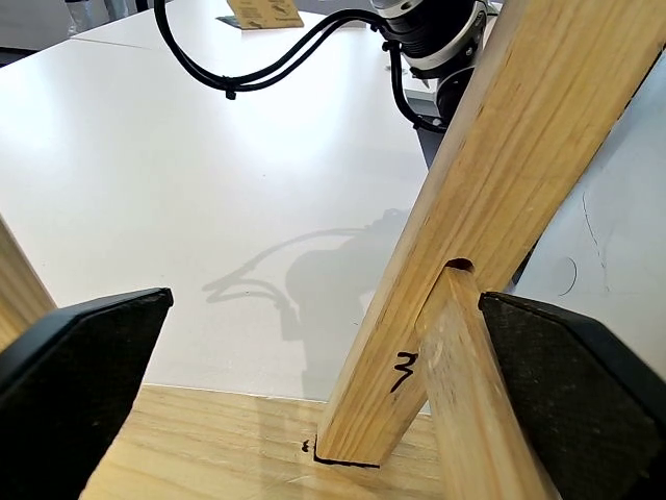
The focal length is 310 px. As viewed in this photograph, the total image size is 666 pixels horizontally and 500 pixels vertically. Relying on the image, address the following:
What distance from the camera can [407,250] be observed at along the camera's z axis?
0.113 metres

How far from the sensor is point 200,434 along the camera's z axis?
0.559 ft

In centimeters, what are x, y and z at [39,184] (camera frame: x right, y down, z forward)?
(-26.5, -7.9, 28.4)

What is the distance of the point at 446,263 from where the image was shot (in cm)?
11.2

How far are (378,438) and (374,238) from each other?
0.638ft

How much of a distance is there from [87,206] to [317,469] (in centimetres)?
28.2

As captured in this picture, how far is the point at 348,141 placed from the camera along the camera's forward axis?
444 millimetres

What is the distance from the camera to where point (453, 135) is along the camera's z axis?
0.333 feet

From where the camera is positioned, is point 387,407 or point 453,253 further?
point 387,407

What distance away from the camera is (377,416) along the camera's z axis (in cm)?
15.4

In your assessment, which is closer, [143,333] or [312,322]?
[143,333]

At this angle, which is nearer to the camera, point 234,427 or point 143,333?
point 143,333

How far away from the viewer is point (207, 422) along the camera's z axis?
175mm

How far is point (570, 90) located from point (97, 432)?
14.5 cm

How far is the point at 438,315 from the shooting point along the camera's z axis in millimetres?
109

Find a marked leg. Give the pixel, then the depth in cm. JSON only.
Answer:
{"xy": [501, 208], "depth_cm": 10.2}

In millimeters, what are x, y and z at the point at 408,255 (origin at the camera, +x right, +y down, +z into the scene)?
(27, -6, 111)

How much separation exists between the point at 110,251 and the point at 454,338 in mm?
261
